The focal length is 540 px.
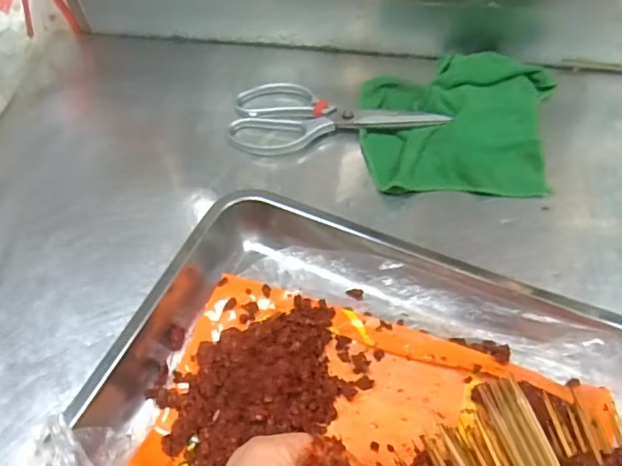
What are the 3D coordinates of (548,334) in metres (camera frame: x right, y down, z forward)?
(0.178, 0.076, 0.404)

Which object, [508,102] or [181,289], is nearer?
[181,289]

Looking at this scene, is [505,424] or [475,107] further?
[475,107]

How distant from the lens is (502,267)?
47.2 cm

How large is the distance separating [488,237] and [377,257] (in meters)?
0.115

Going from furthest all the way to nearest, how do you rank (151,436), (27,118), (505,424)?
(27,118) > (151,436) > (505,424)

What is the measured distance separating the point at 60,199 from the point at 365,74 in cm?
35.9

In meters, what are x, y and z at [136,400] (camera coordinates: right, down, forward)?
(-0.131, 0.126, 0.403)

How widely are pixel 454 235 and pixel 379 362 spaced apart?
0.144m

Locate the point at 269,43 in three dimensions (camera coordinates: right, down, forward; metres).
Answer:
(-0.050, -0.228, 0.645)

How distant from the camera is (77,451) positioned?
0.333 m

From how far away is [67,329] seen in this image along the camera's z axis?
45.5cm

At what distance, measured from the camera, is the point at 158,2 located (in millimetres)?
633

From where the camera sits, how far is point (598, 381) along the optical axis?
0.404 metres

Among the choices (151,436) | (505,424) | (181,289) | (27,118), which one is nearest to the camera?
(505,424)

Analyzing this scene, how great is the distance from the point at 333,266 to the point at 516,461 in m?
0.208

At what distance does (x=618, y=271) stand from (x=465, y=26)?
0.314 m

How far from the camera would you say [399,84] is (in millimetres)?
571

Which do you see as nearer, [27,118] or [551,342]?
[551,342]

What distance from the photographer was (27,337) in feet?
1.478

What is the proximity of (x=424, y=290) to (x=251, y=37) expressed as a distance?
391 mm

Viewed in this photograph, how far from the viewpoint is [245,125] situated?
562 millimetres

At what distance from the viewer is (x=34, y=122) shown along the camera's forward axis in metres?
0.584
